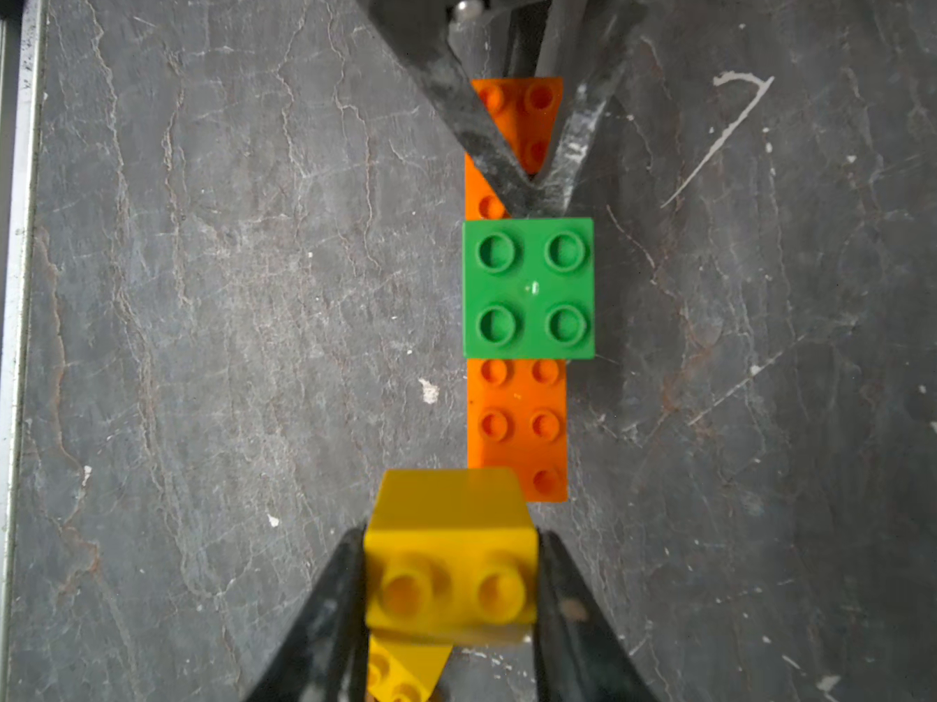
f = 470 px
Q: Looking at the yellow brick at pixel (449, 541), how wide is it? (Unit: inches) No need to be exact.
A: about 1 inch
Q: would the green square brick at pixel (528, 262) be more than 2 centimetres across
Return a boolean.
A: true
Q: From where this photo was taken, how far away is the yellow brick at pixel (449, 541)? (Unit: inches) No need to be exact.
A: about 3 inches
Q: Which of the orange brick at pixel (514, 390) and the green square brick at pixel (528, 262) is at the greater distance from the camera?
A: the orange brick
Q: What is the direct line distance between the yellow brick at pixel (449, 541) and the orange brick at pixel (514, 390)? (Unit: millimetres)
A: about 66 millimetres
